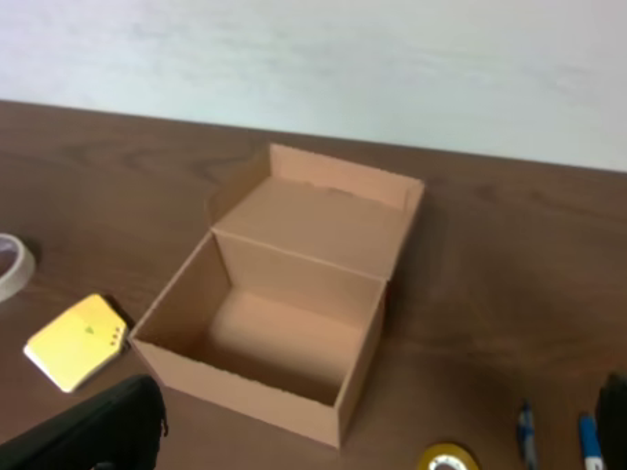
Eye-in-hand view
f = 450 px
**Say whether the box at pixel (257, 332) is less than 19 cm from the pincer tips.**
no

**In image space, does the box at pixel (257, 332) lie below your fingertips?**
no

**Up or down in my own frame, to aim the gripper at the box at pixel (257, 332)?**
down

